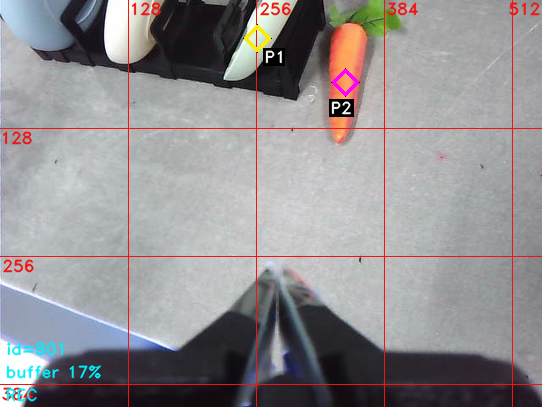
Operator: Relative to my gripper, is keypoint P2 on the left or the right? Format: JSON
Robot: {"value": "right"}
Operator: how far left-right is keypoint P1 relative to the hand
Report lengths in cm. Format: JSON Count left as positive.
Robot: {"left_cm": 1.7}
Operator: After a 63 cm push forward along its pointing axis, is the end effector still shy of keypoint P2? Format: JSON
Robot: {"value": false}
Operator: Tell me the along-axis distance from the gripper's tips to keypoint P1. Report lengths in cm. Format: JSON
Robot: {"value_cm": 26.0}
